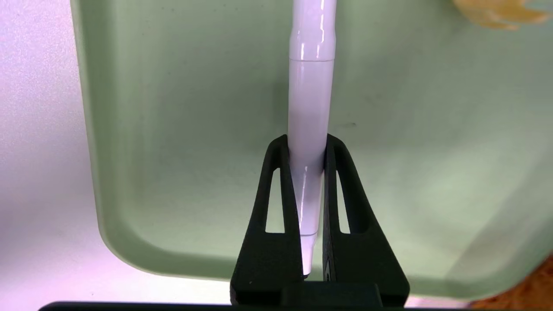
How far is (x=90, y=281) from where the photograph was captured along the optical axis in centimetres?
17.7

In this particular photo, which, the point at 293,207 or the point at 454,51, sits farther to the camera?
the point at 454,51

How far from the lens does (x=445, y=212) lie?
169 mm

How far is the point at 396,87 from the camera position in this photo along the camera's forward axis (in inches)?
4.99

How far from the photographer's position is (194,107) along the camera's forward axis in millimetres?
124

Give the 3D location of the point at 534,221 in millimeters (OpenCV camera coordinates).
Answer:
(165, 41, 179)

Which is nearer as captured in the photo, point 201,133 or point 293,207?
point 293,207

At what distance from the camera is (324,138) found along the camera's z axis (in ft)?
0.363

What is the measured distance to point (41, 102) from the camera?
119mm

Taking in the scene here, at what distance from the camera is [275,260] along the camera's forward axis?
73 millimetres

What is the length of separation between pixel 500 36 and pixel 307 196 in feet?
0.352

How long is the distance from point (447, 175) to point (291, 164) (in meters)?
0.097

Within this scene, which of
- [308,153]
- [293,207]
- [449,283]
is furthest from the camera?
[449,283]

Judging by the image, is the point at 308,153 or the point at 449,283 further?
the point at 449,283

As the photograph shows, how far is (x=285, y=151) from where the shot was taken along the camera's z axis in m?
0.113

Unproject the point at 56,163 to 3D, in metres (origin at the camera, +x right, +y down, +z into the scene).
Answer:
(-0.107, 0.003, 0.134)

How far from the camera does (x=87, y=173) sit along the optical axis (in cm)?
13.8

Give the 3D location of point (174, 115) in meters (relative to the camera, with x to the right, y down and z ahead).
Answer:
(-0.046, -0.019, 0.125)

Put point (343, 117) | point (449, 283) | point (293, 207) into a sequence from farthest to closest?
point (449, 283) → point (343, 117) → point (293, 207)

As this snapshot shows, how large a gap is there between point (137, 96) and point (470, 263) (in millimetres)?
235

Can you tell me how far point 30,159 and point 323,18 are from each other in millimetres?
146

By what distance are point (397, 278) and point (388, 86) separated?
8.7 cm
